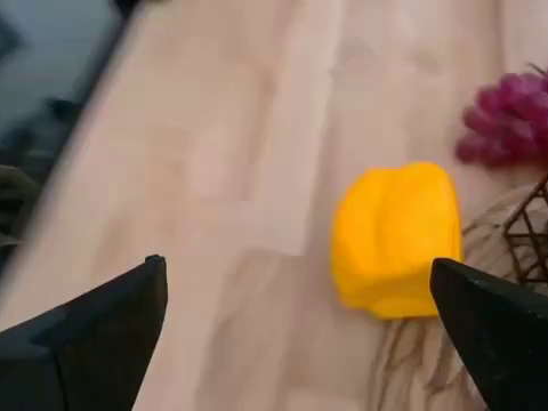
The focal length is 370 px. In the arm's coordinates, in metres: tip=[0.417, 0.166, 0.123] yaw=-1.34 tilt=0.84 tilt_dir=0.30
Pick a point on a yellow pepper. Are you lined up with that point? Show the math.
Yellow pepper: pixel (395, 218)
Where the gripper would land if lowered straight down: (305, 337)
Gap right in the image ≈ 0.047 m
Gap up in the image ≈ 0.046 m
Image right, in the arm's axes = (cos(yaw), sin(yaw)) = (cos(-1.34), sin(-1.34)) = (0.229, -0.973)
Image up, in the arm's axes = (-sin(yaw), cos(yaw)) = (0.973, 0.229)
Move = gap right × image right + gap up × image up = 0.047 × (0.229, -0.973) + 0.046 × (0.973, 0.229) = (0.056, -0.035) m
Target = tip + move = (0.417, 0.166) + (0.056, -0.035) = (0.473, 0.131) m
Distance to move = √(0.056² + (-0.035)²) = 0.066 m
Lined up (within 0.02 m)? 0.066 ≥ 0.02, so no
